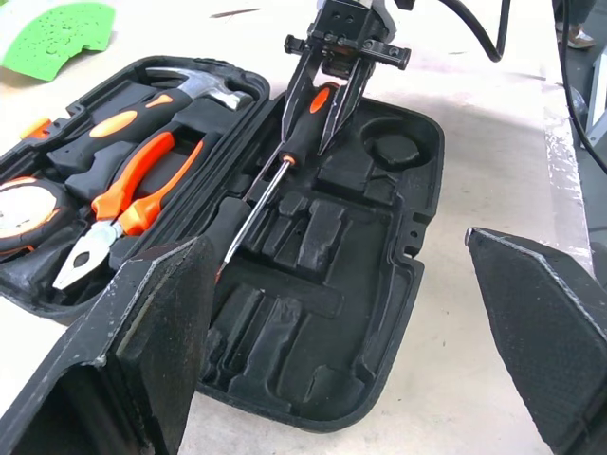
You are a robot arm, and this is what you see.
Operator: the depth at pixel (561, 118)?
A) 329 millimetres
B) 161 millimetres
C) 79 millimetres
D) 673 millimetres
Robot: A
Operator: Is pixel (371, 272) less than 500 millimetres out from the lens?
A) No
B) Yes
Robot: B
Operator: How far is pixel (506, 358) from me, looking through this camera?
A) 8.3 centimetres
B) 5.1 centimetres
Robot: A
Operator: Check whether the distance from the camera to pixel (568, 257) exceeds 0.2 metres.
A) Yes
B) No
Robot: B
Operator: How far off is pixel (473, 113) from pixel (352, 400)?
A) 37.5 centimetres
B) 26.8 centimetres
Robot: B
